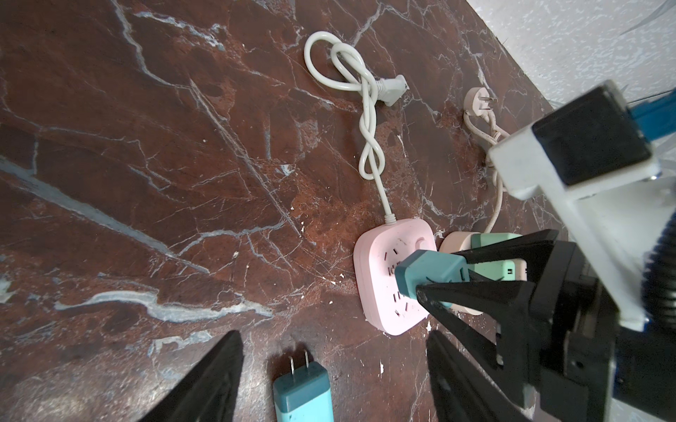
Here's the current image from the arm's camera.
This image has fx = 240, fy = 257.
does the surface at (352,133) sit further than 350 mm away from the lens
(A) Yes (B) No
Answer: B
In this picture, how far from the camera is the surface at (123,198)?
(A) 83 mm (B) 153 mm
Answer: B
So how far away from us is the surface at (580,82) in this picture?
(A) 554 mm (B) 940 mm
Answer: A
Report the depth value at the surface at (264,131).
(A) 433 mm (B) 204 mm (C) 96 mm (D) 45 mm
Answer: B
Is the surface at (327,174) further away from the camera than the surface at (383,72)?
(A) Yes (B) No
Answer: B
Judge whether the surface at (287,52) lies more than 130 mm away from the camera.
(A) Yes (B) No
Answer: A
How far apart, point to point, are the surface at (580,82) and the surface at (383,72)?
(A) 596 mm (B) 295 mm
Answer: A
